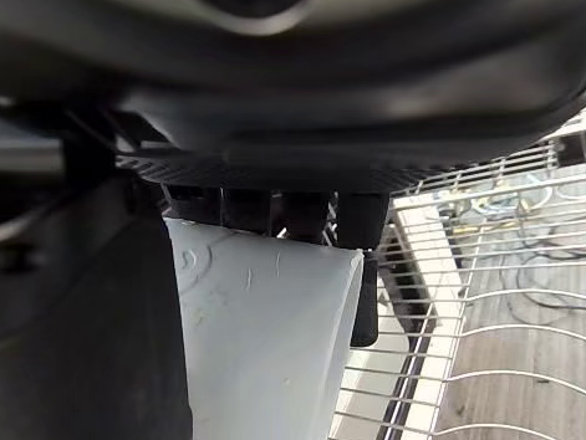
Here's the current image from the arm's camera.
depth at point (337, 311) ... 10.7 centimeters
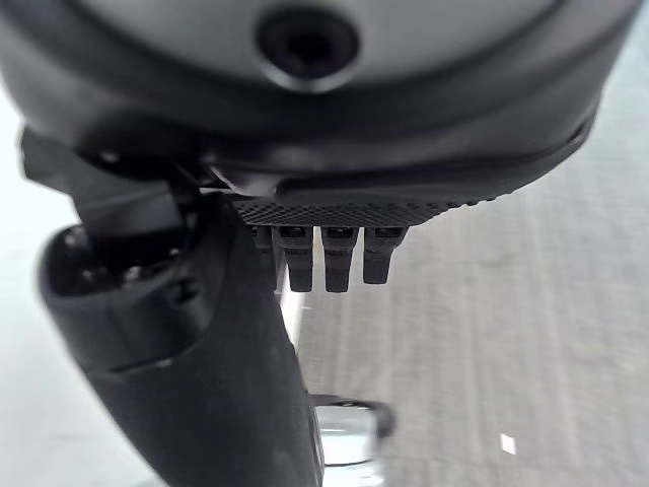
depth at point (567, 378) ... 51.5 centimeters
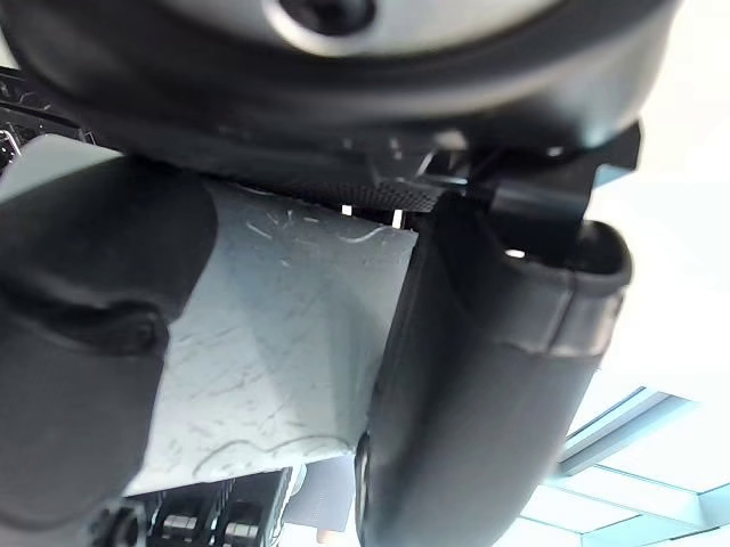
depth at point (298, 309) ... 8.8 centimeters
